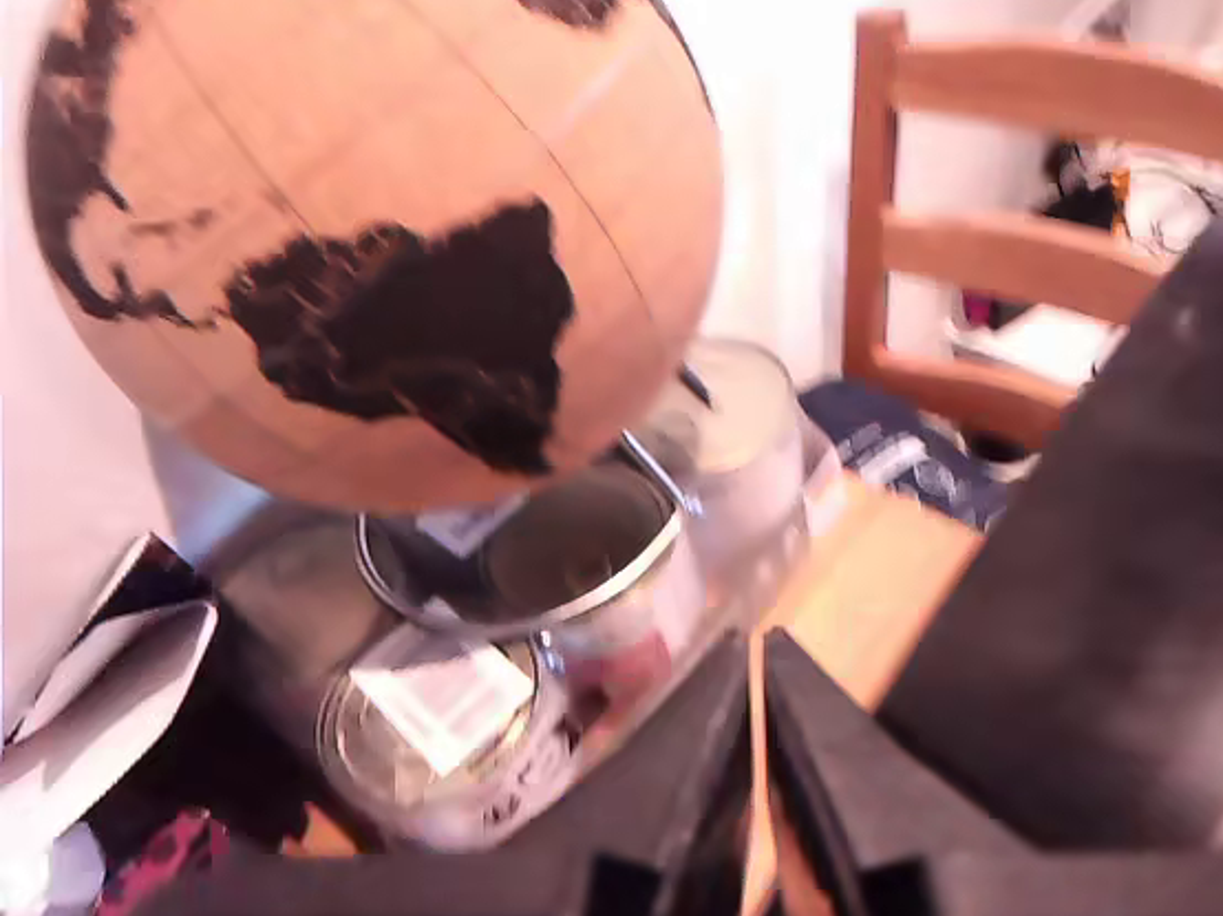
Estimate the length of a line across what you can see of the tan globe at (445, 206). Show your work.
Physical span ≈ 21.3 cm
Edges: (29, 206), (720, 206)
Span in the image = 720 − 29 = 691 px
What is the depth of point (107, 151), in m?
0.277
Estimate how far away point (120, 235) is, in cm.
28.2
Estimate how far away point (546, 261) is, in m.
0.294
